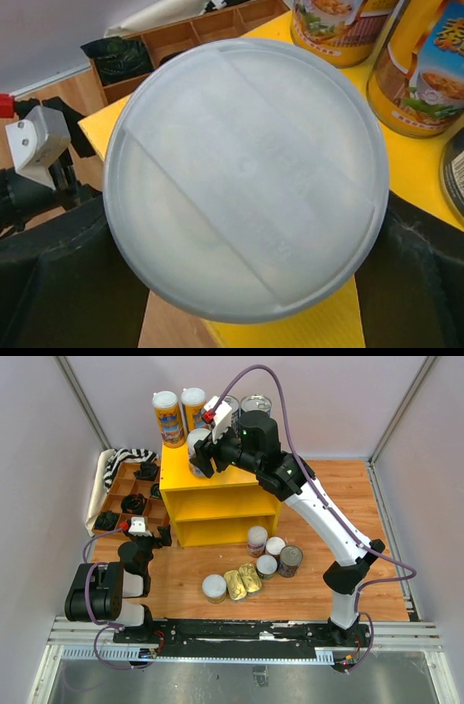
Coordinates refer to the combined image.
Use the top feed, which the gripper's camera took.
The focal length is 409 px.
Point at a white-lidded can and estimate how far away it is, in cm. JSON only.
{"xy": [246, 176], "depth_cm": 9.5}
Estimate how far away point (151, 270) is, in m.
0.090
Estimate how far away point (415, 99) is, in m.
0.238
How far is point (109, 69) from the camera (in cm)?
61.9
